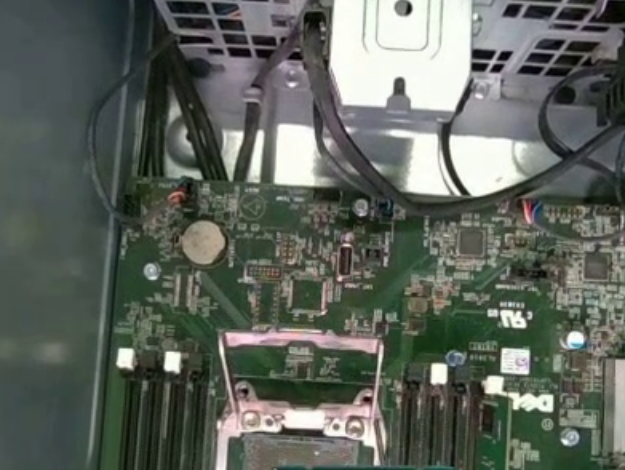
Query: In this photo, does the cover at pixel <296, 414> lie less than 70 centimeters from the point the shot was taken from? Return JSON.
Result: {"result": true}
Query: Could you tell me how far apart the point at <304, 159> and the cover at pixel <296, 414> really are in cm? Return JSON.
Result: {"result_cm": 12.3}
Query: i need the depth for the point at <523, 395>
[cm] Return JSON.
Result: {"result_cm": 27.9}
Query: What's the depth of the point at <432, 197> in this frame in cm? Return JSON.
Result: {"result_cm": 29.8}
Query: What's the depth of the point at <400, 213> in this frame in cm? Return JSON.
Result: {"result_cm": 29.5}
Query: From the camera, how far is the point at <317, 285> in cm? Return JSON.
Result: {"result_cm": 29.0}
Query: The point at <523, 395> and the point at <432, 197>: distance in cm? Return JSON.
Result: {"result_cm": 10.0}
